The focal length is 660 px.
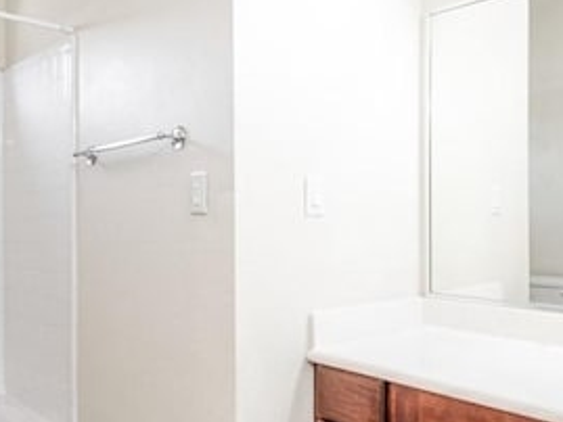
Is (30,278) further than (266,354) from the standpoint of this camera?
Yes

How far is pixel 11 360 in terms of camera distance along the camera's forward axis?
3008 millimetres

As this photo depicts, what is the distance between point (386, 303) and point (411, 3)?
1004 millimetres

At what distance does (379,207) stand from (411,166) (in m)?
0.22

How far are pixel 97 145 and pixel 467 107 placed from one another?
1.29 metres

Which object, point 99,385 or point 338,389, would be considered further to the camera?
point 99,385

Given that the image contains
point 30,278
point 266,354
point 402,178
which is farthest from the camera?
point 30,278

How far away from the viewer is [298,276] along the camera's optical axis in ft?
6.11

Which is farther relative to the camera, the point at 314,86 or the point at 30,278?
the point at 30,278

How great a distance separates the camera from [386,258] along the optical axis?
2.11 meters

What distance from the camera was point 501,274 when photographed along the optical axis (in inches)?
79.9

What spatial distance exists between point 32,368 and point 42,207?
675 millimetres

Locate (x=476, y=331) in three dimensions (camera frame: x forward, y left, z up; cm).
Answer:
(207, -61, -37)

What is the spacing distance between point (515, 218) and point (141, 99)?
1232mm

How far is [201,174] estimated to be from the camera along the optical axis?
1817mm

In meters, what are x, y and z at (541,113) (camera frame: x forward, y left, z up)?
(1.92, -0.78, 0.29)

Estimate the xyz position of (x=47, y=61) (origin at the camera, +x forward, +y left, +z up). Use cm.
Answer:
(270, 95, 62)

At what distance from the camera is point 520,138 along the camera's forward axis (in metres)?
1.98

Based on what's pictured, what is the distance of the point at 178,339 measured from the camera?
1938 mm

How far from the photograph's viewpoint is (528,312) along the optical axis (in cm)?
194

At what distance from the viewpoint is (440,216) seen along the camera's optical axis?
2183 millimetres

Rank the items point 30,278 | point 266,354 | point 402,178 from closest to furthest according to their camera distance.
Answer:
point 266,354, point 402,178, point 30,278

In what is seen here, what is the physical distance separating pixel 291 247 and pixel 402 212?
503 mm
